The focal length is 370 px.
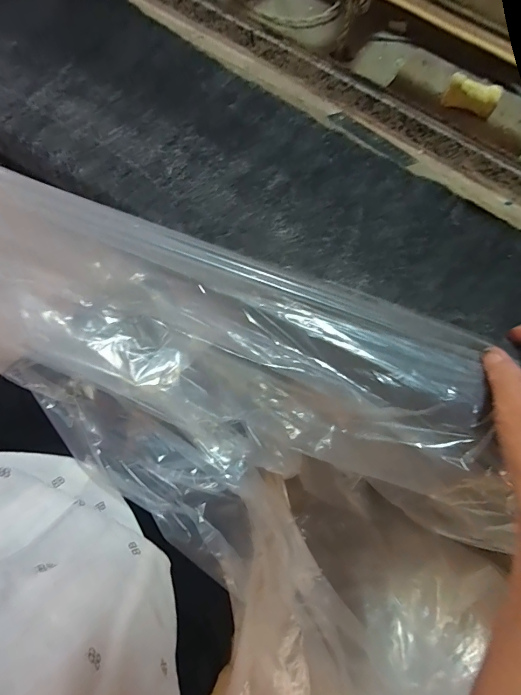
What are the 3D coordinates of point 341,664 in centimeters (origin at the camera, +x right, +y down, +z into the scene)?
(12.6, 49.4, 57.5)

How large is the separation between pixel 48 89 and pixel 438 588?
2.896 ft

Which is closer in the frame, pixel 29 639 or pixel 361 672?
pixel 29 639

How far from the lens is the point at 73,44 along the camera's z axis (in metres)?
0.395

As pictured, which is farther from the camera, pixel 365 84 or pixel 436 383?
pixel 365 84

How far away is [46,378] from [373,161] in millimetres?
427

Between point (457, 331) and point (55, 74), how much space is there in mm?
478

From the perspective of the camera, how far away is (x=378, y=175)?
1.196ft

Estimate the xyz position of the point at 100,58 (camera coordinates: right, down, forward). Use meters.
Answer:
(-0.170, -0.308, 0.393)

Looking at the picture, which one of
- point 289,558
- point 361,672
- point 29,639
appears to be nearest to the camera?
point 29,639

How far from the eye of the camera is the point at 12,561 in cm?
23.9

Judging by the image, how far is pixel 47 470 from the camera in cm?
38.7

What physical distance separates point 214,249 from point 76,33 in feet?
1.040

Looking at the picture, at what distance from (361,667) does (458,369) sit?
0.547 meters

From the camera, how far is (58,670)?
0.193 m

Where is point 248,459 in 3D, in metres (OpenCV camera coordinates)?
(-0.013, 0.125, 0.410)

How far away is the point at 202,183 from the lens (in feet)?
1.180

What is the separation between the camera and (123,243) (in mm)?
322

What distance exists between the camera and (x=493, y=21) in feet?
0.912

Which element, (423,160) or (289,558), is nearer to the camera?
(423,160)

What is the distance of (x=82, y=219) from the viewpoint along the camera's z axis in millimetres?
318

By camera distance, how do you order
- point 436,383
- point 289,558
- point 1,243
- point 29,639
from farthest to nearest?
point 289,558, point 1,243, point 436,383, point 29,639

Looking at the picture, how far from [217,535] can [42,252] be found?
0.327 m
